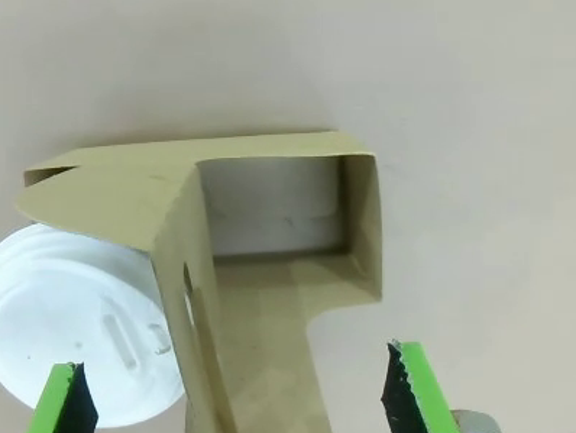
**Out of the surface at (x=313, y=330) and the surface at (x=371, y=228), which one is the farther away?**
The farther one is the surface at (x=313, y=330).

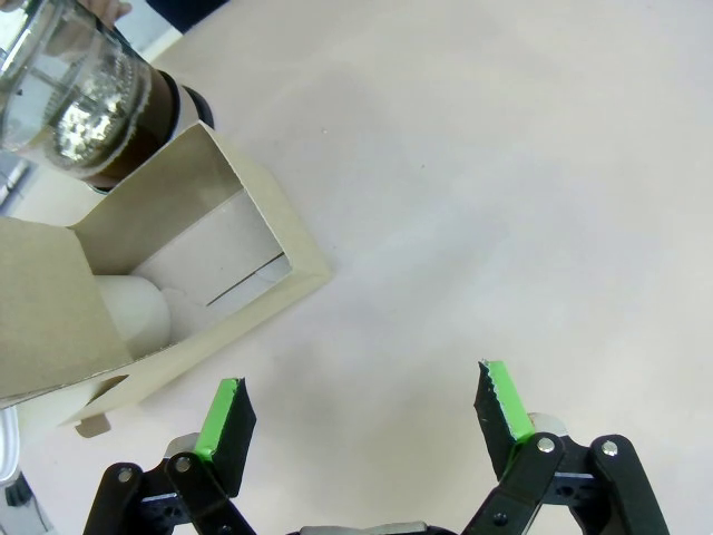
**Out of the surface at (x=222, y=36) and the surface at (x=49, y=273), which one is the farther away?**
The farther one is the surface at (x=222, y=36).

